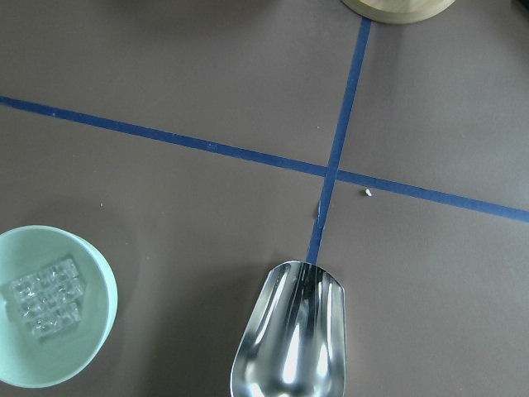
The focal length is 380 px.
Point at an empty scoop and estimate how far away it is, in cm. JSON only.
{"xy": [289, 335], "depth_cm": 34.1}
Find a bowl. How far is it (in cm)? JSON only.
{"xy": [50, 308], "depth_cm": 36.8}
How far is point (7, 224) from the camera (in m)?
0.387
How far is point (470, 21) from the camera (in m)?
0.376
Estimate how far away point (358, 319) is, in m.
0.364
